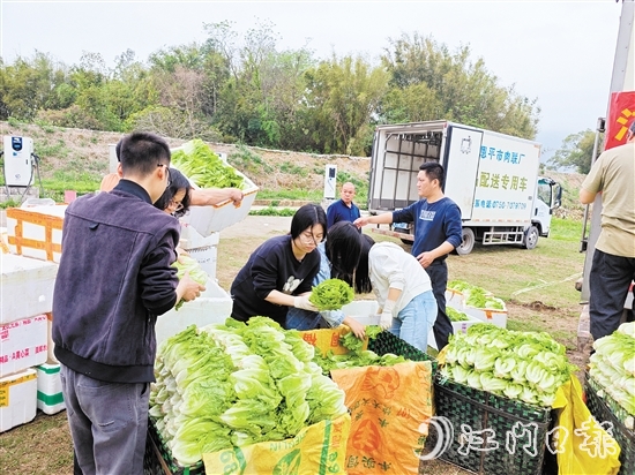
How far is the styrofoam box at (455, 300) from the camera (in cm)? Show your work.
Opposite edges: (447, 289), (463, 311)
True span ≈ 36.1 cm
Span in pixels = √((463 − 447)² + (311 − 289)²) = 27 px
Focal length ≈ 470 px
Depth = focal length × true span / span in pixels = 470 × 36.1 / 27 = 628.4 cm
